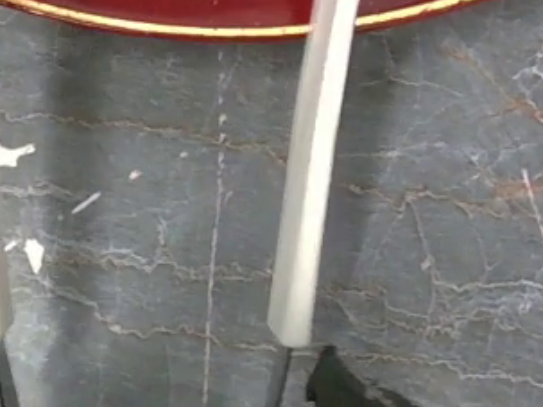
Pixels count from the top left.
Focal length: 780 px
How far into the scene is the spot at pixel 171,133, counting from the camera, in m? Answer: 0.186 m
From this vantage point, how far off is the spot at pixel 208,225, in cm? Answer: 18.4 cm
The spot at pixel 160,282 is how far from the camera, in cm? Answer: 18.1 cm
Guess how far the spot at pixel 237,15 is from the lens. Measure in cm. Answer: 18.7 cm
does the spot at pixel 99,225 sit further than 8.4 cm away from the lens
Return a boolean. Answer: true
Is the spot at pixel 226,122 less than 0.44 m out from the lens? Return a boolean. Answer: true
